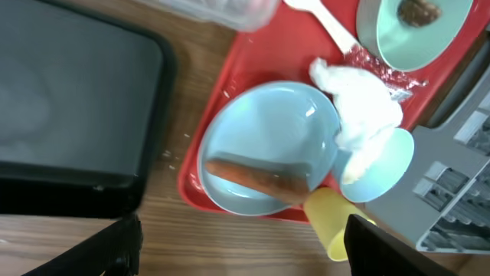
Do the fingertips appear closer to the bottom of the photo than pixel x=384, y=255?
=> No.
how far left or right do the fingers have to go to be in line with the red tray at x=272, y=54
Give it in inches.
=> Right by 1 inch.
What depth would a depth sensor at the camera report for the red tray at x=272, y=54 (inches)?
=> 10 inches.
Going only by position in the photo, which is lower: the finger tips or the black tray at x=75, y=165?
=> In the photo, the finger tips appear lower than the black tray at x=75, y=165.
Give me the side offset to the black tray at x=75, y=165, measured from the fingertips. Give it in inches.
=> Left by 7 inches.
